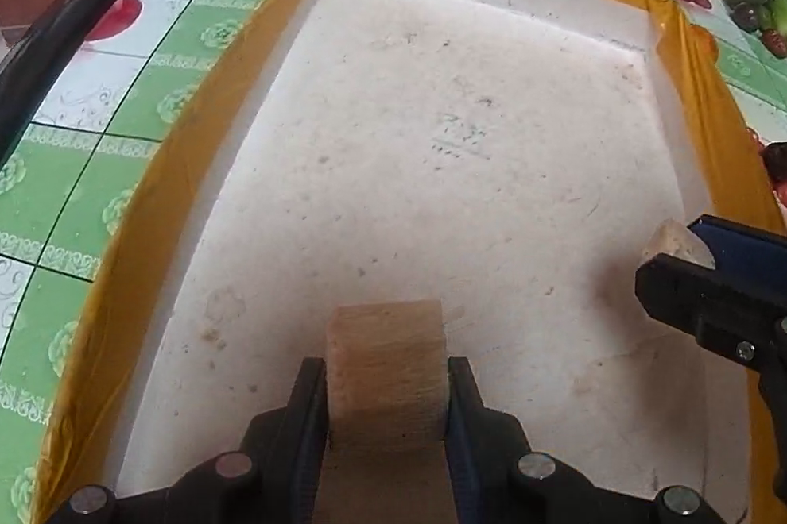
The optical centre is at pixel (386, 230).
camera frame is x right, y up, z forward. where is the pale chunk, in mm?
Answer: [80, 1, 118]
